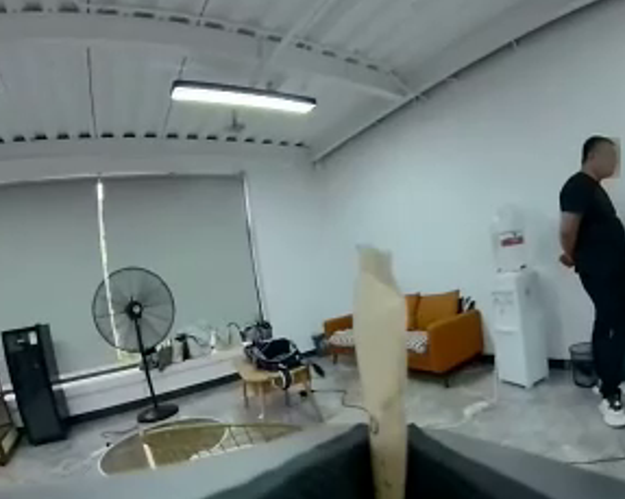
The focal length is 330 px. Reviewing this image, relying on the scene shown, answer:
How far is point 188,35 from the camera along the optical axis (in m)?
2.121

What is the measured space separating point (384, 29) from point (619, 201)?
89.61 inches

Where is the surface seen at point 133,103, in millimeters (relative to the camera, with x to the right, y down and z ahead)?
(-1787, -1407, 3049)

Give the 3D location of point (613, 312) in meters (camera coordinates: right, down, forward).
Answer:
(1.693, 0.358, 1.363)

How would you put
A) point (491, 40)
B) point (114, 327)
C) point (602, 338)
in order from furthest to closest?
point (114, 327) → point (491, 40) → point (602, 338)

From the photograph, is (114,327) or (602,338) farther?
(114,327)

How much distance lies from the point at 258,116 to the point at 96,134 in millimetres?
1824

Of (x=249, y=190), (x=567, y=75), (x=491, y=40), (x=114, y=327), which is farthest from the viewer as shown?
(x=249, y=190)

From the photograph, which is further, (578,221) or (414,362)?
(414,362)

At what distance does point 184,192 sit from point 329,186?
194.5 cm

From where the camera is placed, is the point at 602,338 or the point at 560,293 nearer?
the point at 602,338

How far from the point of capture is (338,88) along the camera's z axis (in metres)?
3.308

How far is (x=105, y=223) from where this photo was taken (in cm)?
370.1

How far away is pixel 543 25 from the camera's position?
6.126 ft

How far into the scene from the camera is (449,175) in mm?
2946

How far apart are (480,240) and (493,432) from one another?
5.574 feet

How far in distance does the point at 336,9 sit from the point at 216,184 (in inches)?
110.39

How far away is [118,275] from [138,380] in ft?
3.681

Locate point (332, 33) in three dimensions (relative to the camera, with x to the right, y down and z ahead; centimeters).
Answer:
(9.1, -174.5, 243.4)

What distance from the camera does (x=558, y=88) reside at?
6.453 ft

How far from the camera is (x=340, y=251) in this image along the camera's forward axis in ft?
14.842

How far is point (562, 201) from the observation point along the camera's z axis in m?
1.597

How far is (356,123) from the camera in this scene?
154.06 inches
